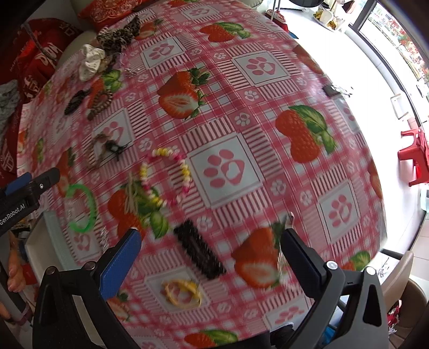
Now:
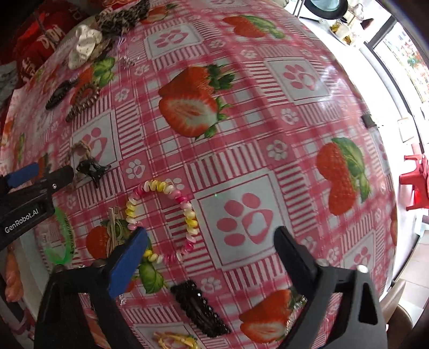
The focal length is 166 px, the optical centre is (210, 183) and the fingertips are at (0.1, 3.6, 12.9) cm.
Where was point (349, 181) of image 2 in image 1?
[310, 137]
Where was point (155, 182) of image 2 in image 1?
[160, 149]
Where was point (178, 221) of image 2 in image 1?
[177, 174]
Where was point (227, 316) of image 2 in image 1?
[221, 254]
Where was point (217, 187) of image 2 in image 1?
[201, 148]
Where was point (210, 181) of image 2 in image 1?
[196, 144]
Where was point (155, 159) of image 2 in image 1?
[159, 135]
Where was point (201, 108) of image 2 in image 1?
[187, 99]
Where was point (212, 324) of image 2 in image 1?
[208, 262]
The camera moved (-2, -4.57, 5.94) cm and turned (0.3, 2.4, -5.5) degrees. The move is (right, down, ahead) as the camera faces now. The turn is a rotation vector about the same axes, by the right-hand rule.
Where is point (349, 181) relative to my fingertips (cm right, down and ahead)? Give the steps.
In image 1: (310, 137)
Lens distortion: too large to triangulate
Estimated depth ≈ 13.3 cm
Right of the camera ≈ 15.3 cm
Down from the camera ≈ -0.2 cm
Offset = (right, down, depth) - fingertips = (15.3, -0.2, 13.3) - (0.1, 3.6, 12.9) = (15.2, -3.8, 0.4) cm
Between the fingers? no
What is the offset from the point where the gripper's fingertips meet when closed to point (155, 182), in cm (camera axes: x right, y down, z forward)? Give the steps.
In image 1: (160, 149)
Lens distortion: small
Without the rotation = (160, 149) rotated by (-0.3, -2.4, 5.5) degrees = (156, 144)
Parallax in y = 144 - 182 = -38 px
Pixels from centre = 144 - 183 = -39 px
Depth = (focal length · move down - pixels from centre · move ahead) / parallax = (166 · (-4.57) - (-39) · 5.94) / (-38) = (-758.62 - (-231.66)) / (-38) = -526.96 / (-38) = 13.9 cm
Right of the camera = (x - centre x) · depth / focal length = (155 - 210) · 13.9 / 166 = -4.6 cm
Down from the camera = (y - centre y) · depth / focal length = (182 - 183) · 13.9 / 166 = -0.1 cm
Offset = (right, down, depth) - fingertips = (-4.6, -0.1, 13.9) - (0.1, 3.6, 12.9) = (-4.7, -3.7, 1.0) cm
Between the fingers? no
